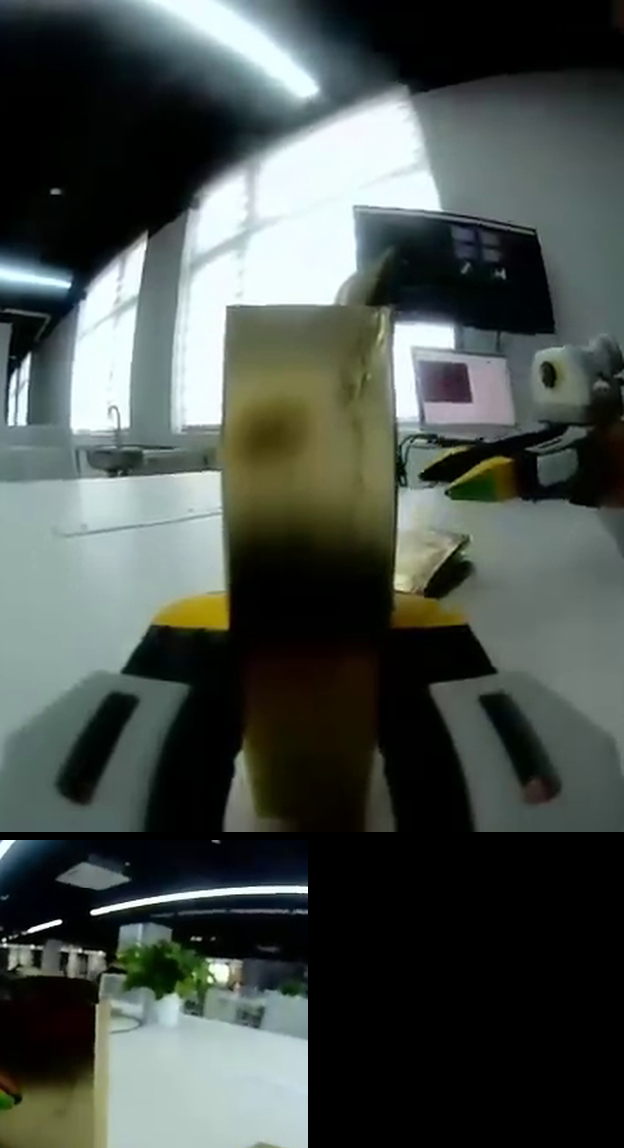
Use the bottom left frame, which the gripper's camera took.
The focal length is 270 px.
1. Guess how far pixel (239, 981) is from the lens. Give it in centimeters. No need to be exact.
551 cm
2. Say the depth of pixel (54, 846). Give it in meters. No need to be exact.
3.27 m
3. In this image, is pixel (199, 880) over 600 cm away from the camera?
No
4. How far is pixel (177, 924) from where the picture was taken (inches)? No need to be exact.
240 in
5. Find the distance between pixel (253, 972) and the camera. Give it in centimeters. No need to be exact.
543 cm
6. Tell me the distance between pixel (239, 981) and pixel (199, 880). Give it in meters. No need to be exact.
2.32 m
